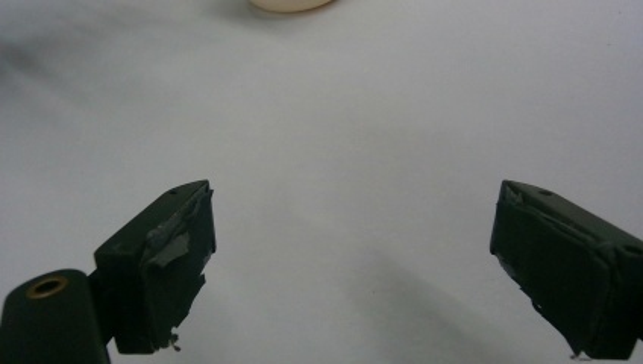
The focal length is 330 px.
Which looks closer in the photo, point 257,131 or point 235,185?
point 235,185

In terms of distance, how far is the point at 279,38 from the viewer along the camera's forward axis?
0.838 ft

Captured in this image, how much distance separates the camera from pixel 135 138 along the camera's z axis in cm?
21.2

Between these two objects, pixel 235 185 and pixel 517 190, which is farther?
pixel 235 185

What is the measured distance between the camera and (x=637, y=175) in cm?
15.4

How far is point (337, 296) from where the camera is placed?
0.463 ft

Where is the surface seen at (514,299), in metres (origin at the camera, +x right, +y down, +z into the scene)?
(0.078, 0.047, 0.131)

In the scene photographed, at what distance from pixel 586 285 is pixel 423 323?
79mm

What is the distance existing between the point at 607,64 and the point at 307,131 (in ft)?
0.61

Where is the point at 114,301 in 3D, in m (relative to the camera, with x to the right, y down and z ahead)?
(-0.040, 0.023, 0.064)

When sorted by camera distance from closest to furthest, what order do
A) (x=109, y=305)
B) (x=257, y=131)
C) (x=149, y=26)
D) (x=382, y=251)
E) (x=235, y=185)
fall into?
(x=109, y=305), (x=382, y=251), (x=235, y=185), (x=257, y=131), (x=149, y=26)

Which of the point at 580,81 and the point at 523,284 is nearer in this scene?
the point at 523,284

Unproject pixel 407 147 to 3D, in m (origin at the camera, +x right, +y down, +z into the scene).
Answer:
(0.047, -0.018, 0.181)

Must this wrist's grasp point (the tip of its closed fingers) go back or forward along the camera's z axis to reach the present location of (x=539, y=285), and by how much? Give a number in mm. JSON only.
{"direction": "back", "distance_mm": 39}

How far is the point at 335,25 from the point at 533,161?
17.3cm

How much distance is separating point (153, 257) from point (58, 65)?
30.1 centimetres

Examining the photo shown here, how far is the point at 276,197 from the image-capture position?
0.568ft

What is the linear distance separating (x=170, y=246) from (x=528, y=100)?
0.661ft

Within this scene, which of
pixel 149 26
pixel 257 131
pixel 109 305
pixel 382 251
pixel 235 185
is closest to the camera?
pixel 109 305

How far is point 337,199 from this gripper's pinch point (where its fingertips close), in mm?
56

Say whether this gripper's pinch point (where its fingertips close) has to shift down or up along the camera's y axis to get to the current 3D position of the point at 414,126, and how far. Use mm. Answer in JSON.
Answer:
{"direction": "up", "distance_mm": 38}

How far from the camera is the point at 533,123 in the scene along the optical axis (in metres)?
0.18

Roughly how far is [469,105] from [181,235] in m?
0.18

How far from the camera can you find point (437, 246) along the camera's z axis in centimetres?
14.8

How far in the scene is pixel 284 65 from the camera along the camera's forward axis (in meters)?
0.23

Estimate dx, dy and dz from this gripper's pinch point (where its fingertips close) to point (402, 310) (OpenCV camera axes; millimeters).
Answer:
(25, 46, 23)

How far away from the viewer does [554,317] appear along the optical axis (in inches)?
2.77
